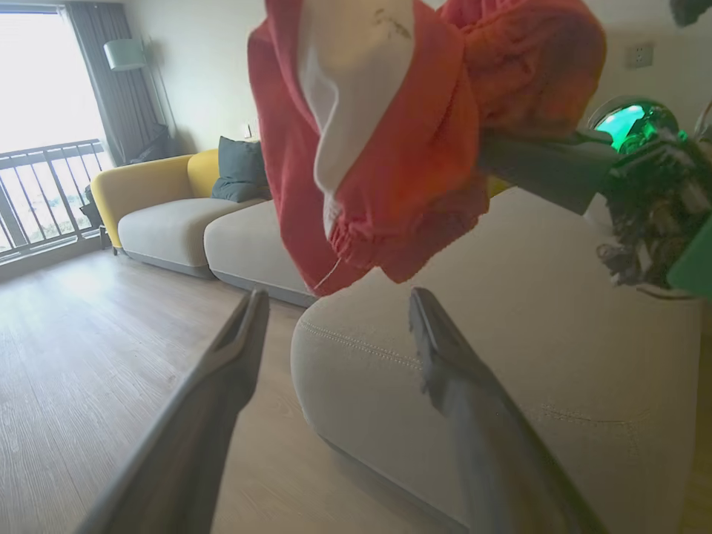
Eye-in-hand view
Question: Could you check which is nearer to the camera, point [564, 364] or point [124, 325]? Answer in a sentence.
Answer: In the depth comparison of point [564, 364] and point [124, 325], the closer one is point [564, 364].

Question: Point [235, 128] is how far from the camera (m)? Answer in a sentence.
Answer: From where the picture was taken, point [235, 128] is about 2.75 m away.

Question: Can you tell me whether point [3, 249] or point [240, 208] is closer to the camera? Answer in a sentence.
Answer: Measured from the camera, the closer of point [3, 249] and point [240, 208] is point [240, 208].

